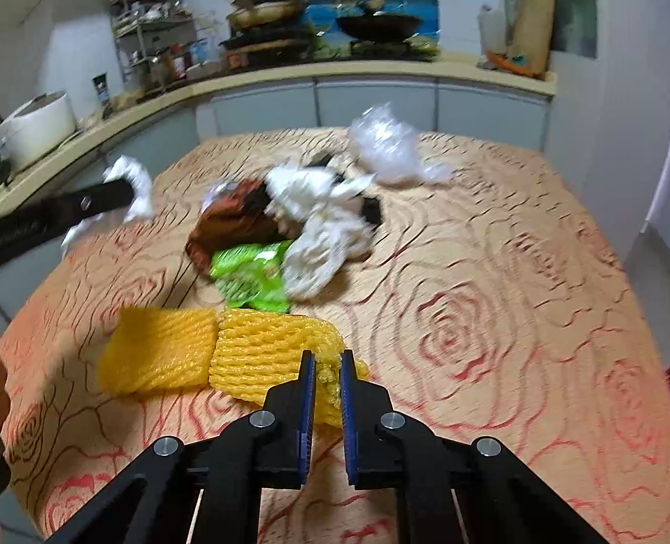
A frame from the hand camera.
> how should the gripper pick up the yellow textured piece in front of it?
close the jaws gently around it and lift slowly, since it looks soft and easy to squash.
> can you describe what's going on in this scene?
a dark two-fingered gripper is reaching toward a yellow textured piece on a table with a rose-patterned cover. behind it there's a small pile of crumpled wrappers and bags. a curved kitchen counter with pans and other cookware runs along the back.
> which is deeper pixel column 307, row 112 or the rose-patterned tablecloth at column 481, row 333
pixel column 307, row 112
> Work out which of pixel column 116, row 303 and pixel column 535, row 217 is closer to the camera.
pixel column 116, row 303
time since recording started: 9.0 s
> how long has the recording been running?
9.0 seconds
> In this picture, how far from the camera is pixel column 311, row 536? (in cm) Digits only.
10.1
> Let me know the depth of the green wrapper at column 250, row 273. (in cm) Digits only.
20.1
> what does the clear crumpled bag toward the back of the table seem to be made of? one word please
plastic
